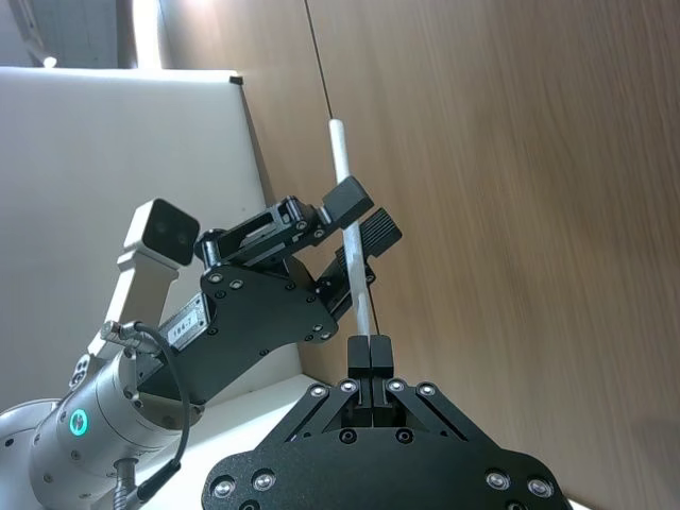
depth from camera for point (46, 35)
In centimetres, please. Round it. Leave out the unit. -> 240
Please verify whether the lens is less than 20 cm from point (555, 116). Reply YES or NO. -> NO
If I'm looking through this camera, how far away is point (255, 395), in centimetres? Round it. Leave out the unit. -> 82
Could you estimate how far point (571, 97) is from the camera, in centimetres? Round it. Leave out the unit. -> 30
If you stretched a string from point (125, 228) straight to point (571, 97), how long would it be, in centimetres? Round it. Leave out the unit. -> 70
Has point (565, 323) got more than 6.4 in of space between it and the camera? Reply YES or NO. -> YES
